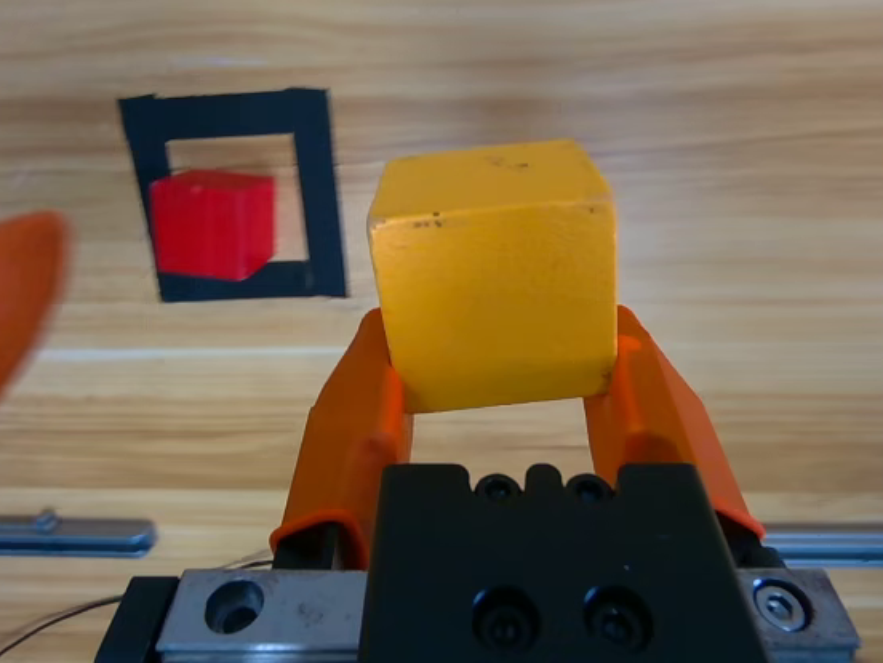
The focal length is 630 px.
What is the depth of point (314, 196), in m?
0.30
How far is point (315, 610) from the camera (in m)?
0.07
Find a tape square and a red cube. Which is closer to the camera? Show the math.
Tape square: at (317, 197), depth ≈ 30.5 cm
Red cube: at (211, 221), depth ≈ 26.5 cm
Depths: 26.5 < 30.5
Answer: red cube
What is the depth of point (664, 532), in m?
0.07
